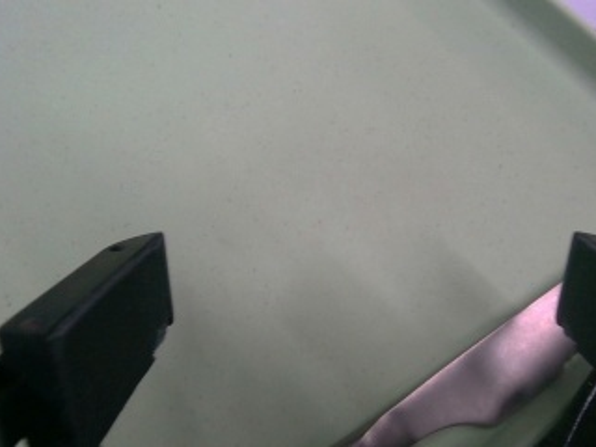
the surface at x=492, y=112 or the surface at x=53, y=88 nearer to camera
the surface at x=492, y=112

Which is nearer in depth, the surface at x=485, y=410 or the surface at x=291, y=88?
the surface at x=485, y=410

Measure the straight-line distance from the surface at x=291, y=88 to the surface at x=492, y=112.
~7 centimetres

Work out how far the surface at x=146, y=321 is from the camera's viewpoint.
~8 centimetres

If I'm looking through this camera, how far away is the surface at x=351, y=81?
~15 centimetres

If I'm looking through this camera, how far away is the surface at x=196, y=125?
~15 centimetres

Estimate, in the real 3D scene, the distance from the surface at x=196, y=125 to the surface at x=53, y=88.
~6 centimetres

